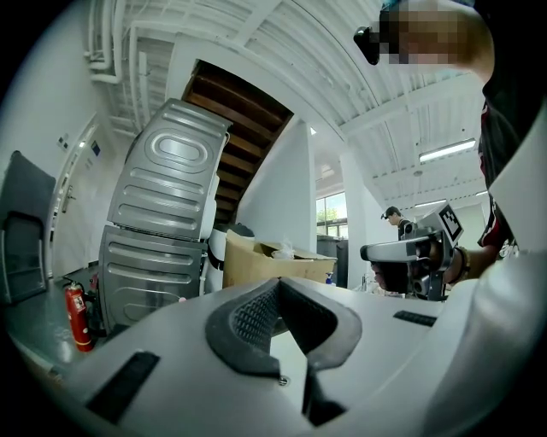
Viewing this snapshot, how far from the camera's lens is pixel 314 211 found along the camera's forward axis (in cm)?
117.3

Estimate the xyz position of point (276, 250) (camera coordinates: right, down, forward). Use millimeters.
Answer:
(12, 243, 907)

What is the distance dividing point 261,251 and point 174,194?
0.78 meters

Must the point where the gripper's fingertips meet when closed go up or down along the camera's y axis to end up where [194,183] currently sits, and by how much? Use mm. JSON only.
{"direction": "up", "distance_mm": 237}

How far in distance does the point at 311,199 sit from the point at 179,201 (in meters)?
1.02

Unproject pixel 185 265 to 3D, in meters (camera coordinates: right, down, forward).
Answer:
(-0.439, 0.239, 0.543)

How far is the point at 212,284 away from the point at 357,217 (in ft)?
6.32

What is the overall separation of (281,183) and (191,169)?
110.8 cm

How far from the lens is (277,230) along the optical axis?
1444 mm

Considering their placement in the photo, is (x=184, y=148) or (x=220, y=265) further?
(x=220, y=265)

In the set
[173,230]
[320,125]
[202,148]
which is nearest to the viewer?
[173,230]

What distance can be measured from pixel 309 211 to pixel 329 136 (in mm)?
1268

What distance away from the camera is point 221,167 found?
1794mm

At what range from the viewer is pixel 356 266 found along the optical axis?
1.42 m

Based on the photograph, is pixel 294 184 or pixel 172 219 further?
pixel 294 184

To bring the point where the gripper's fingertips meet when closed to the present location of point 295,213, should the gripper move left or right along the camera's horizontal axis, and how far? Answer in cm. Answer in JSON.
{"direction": "right", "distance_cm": 19.7}

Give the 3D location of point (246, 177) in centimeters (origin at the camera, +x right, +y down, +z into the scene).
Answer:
(-46.7, -64.7, 206.1)

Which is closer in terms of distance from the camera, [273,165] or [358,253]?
[358,253]

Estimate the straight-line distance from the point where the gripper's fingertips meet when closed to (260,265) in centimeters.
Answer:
46.5

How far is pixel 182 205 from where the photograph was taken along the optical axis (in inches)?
22.61

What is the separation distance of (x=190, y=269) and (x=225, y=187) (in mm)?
1745

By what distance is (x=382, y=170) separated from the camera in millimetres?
2433

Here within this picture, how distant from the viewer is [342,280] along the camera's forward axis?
1525 millimetres

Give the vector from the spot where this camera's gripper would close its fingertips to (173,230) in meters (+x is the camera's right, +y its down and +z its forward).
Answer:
(-0.504, 0.015, 0.423)

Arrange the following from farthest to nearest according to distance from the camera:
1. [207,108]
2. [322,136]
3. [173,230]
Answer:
[322,136] → [207,108] → [173,230]

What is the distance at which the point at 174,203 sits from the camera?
0.55 meters

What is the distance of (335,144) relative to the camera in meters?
1.71
